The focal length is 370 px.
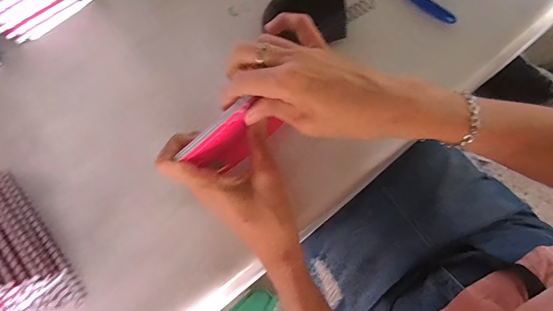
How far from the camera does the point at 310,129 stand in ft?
0.922

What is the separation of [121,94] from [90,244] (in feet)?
0.517

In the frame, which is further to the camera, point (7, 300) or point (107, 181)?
point (107, 181)

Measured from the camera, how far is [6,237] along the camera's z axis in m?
0.345

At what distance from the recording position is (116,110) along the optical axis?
41.5 centimetres

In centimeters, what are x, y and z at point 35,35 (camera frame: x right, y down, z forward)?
(-26.6, -13.6, 44.0)

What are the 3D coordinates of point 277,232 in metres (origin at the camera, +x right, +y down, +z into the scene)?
(0.003, 0.063, 0.304)

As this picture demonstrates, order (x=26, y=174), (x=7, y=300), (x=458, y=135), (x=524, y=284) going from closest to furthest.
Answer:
(x=458, y=135), (x=7, y=300), (x=524, y=284), (x=26, y=174)

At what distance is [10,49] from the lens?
1.451 feet

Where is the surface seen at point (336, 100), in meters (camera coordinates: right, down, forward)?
(0.044, -0.040, 0.258)

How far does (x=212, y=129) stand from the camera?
0.303 metres

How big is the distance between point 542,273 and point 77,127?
503 millimetres

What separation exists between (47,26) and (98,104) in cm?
11.0

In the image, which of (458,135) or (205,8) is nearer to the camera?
(458,135)

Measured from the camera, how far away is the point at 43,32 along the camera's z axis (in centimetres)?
44.1

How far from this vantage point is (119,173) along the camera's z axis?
388mm

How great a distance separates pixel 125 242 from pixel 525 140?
1.226 ft

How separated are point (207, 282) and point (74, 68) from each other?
0.936 feet

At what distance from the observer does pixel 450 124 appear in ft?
0.860

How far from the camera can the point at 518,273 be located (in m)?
0.350

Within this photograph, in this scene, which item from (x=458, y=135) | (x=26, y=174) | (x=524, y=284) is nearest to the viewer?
(x=458, y=135)

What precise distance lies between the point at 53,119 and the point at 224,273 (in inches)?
10.06

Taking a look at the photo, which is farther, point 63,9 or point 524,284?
point 63,9
